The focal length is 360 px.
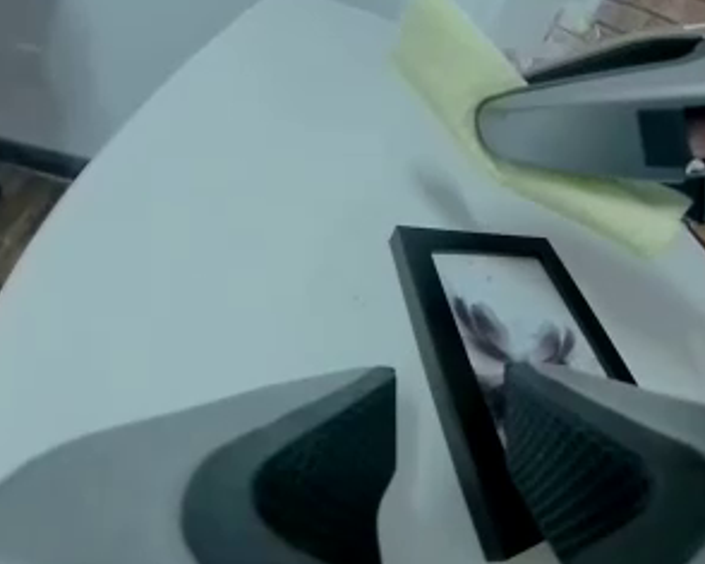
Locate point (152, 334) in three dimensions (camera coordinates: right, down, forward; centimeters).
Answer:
(-7.4, 2.1, 13.6)

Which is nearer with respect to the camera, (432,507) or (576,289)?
(432,507)

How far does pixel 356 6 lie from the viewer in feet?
2.079

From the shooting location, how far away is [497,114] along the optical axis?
115 millimetres

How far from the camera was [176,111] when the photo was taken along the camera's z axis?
21.6 cm

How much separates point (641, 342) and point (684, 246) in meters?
0.240

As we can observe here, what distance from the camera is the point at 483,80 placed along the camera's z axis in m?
0.117

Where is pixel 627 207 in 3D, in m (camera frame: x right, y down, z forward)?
(0.103, -0.025, 0.110)

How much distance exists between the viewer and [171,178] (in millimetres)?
183

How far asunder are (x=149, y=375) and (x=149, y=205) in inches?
3.26

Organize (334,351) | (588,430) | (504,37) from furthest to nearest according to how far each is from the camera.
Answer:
(504,37) > (334,351) > (588,430)

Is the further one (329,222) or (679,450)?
(329,222)

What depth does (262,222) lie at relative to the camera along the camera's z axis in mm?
183

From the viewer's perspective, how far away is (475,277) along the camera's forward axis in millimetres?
183

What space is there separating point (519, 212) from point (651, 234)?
14.9cm

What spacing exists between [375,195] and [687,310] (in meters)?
0.279

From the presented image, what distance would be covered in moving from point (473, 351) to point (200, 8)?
888 mm

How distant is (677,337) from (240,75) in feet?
1.311

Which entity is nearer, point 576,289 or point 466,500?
point 466,500

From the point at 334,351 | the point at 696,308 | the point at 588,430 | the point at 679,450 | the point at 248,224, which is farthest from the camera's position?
the point at 696,308

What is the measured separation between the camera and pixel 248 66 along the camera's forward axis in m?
0.281

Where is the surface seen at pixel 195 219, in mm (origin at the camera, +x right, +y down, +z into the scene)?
(-75, -27, 172)

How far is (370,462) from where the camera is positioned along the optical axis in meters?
0.113
